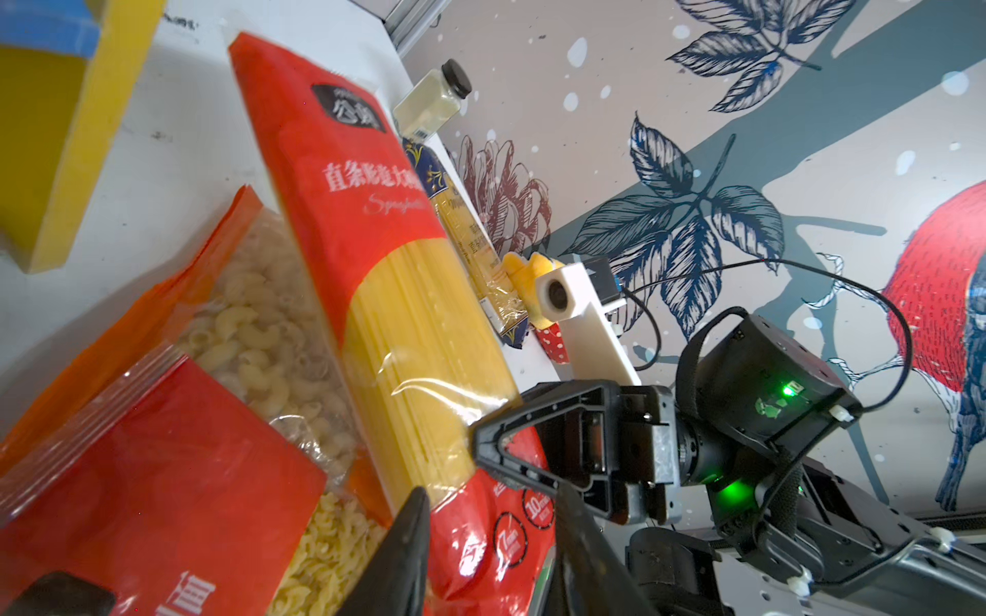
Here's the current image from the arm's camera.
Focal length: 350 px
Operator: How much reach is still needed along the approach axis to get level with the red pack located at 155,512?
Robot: about 0.024 m
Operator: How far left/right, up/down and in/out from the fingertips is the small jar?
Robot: left: 0.072 m; up: 0.101 m; forward: 0.431 m
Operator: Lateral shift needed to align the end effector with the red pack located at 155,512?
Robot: left: 0.132 m
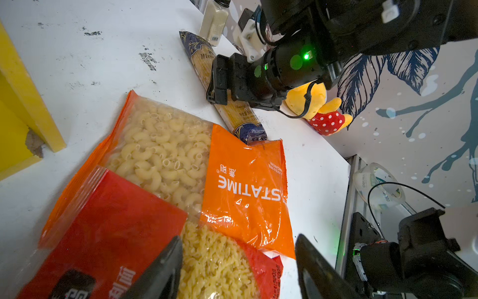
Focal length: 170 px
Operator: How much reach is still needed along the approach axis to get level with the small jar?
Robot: about 0.408 m
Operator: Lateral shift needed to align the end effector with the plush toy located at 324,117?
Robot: right: 0.227 m
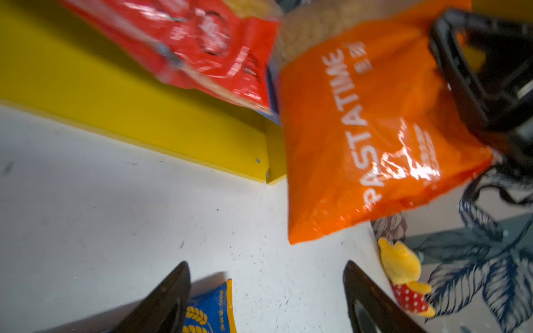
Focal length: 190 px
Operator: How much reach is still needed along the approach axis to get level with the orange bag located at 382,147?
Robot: about 0.067 m
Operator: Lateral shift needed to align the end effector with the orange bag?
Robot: right: 0.087 m
